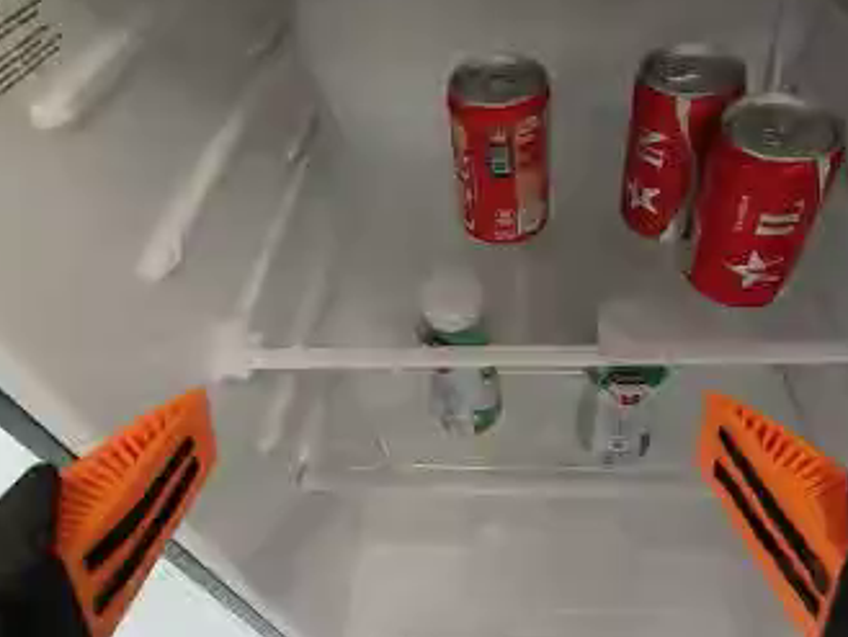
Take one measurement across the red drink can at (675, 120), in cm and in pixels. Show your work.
True size ≈ 11.0 cm
Edges: (635, 230), (704, 46)
Size in the image = sqrt((704 - 635)^2 + (230 - 46)^2) = 197 px
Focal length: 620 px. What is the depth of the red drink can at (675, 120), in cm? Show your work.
Distance from the camera = focal length * true size / size in the image = 620 * 11.0 / 197 = 34.6 cm
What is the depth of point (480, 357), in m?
0.34
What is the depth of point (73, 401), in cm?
24.5
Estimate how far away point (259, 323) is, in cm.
39.1
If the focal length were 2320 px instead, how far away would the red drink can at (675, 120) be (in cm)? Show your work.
Distance from the camera = focal length * true size / size in the image = 2320 * 11.0 / 197 = 129.5 cm
